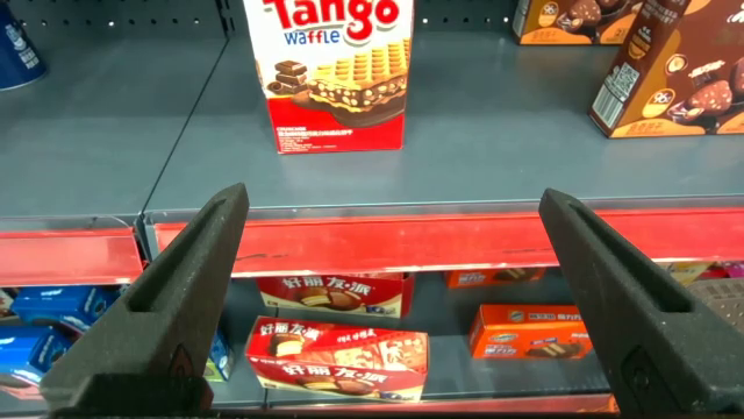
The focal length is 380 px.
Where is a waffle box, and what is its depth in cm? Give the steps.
Pixel: (352, 361)
Opposite edges: (246, 350), (426, 369)
Size in the image = sqrt((426 - 246)^2 + (369 - 350)^2) = 181 px
Physical size: about 22.4 cm
Distance from the camera = focal length * physical size / size in the image = 380 * 22.4 / 181 = 47.0 cm
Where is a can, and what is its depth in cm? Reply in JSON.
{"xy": [21, 64], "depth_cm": 33.2}
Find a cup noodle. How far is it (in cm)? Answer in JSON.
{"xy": [672, 86], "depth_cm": 26.9}
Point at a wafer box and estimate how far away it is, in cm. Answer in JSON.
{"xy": [538, 332], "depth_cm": 52.5}
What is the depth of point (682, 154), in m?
0.29
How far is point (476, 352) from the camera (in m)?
0.56
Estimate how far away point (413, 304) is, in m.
0.63
